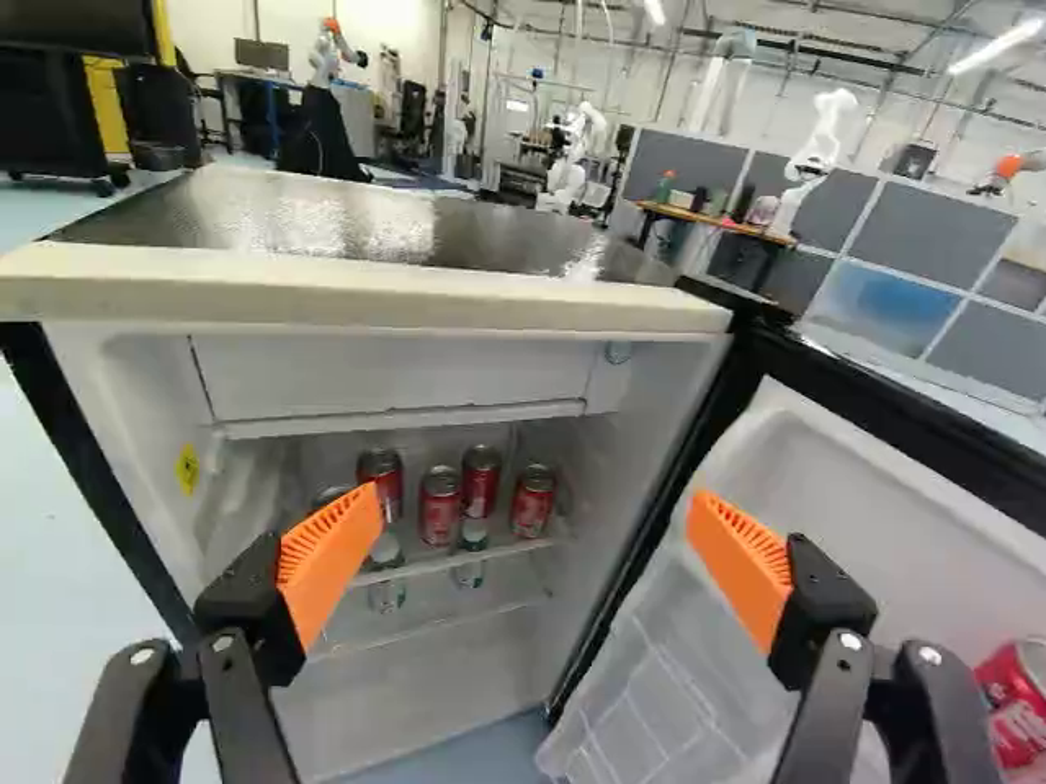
1. the red can at (438, 507) how wide
A. 27 mm B. 49 mm
B
2. Find which of the open fridge and the greenish can at (388, 598) lies farther from the camera.
A. the greenish can B. the open fridge
A
3. Next: overall length of the red can at (438, 507).
A. 74 mm B. 115 mm C. 177 mm D. 48 mm
B
